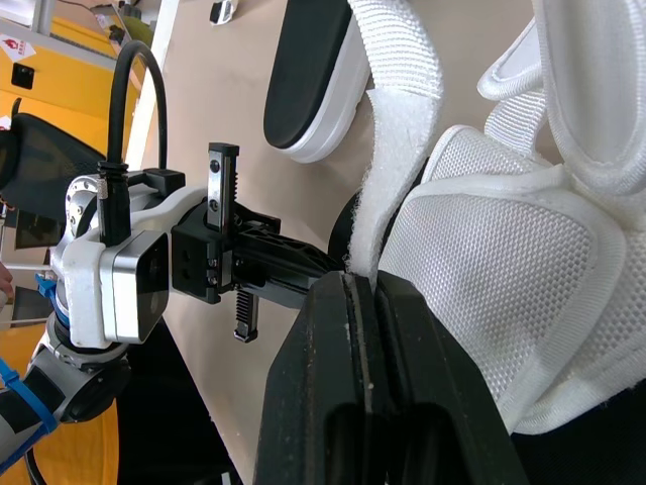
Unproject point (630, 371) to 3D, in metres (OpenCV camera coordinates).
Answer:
(0.077, 0.032, 0.097)

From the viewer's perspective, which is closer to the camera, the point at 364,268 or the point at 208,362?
the point at 364,268

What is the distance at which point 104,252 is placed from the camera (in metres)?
0.152

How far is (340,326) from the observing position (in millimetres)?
67

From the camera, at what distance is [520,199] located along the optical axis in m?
0.114

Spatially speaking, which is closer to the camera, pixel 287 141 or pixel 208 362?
pixel 287 141

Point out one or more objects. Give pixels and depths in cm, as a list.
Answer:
- white fuzzy strap [394, 140]: 8.0 cm

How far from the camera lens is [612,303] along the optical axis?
98mm

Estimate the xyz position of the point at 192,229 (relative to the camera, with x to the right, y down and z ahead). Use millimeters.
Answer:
(-65, -7, 194)

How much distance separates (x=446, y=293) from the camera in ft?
0.440

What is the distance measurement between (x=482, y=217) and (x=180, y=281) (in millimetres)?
149

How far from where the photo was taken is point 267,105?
0.859ft

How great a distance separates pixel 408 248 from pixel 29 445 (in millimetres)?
324

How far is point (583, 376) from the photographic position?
10.0cm

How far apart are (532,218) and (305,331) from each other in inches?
3.03

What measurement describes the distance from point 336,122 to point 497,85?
101 millimetres

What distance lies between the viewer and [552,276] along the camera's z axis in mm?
104

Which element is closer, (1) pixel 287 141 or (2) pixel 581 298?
(2) pixel 581 298
